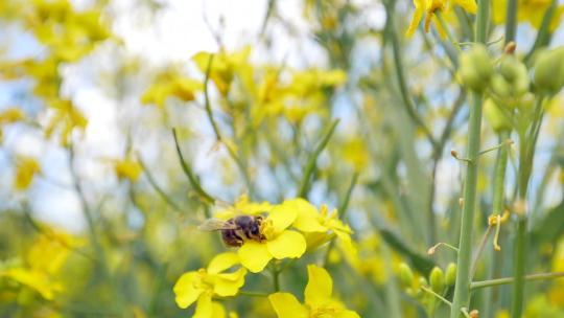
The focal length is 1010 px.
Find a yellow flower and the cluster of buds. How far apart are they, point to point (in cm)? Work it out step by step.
Yellow flower: pixel (274, 241), depth ≈ 22.4 cm
Cluster of buds: pixel (431, 282), depth ≈ 22.2 cm
Offset in the image plane ≈ 3.6 cm
Depth offset = 22.4 - 22.2 = 0.2 cm
Total distance = √(offset in the image plane² + depth offset²) = √(3.6² + 0.2²) = 3.6 cm
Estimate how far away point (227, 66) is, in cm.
30.1
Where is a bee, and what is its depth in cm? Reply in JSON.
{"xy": [236, 229], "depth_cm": 22.6}
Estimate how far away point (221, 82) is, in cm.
30.4
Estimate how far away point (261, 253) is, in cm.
22.1
